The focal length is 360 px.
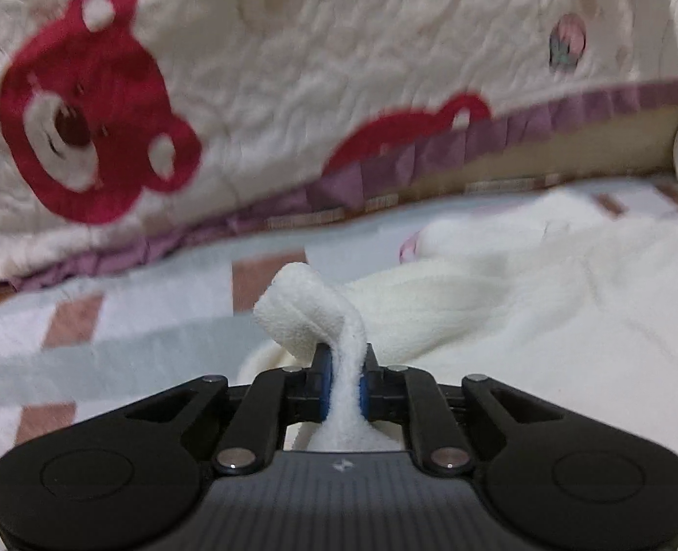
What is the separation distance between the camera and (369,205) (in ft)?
1.276

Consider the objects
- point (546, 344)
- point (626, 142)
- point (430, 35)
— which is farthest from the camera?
point (626, 142)

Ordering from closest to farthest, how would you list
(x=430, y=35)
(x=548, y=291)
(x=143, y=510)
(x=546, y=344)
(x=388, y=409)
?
(x=143, y=510)
(x=388, y=409)
(x=546, y=344)
(x=548, y=291)
(x=430, y=35)

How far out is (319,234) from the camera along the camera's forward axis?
0.360 metres

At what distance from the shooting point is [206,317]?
28.6cm

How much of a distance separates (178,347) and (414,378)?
22.1 centimetres

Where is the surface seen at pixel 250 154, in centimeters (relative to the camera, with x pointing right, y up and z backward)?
(-8.5, 11.6, -33.1)

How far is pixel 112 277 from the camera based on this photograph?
1.092ft

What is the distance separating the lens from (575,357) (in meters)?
0.185

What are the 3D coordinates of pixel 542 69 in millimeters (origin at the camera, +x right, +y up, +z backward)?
(235, 236, -323)

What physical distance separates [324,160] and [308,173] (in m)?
0.021

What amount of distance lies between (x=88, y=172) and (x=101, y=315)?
146 millimetres

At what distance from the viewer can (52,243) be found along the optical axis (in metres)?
0.329

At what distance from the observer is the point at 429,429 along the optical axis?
0.237 feet

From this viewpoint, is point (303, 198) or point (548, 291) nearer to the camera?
point (548, 291)

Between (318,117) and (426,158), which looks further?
(426,158)

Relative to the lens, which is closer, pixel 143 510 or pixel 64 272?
pixel 143 510

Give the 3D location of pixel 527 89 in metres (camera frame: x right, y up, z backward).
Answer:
(0.215, 0.210, -0.336)

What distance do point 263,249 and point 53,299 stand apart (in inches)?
9.86

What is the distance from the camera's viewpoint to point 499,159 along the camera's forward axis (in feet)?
1.283

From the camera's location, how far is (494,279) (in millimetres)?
221

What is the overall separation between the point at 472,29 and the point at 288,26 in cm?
18.3

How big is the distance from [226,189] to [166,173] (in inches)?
2.50
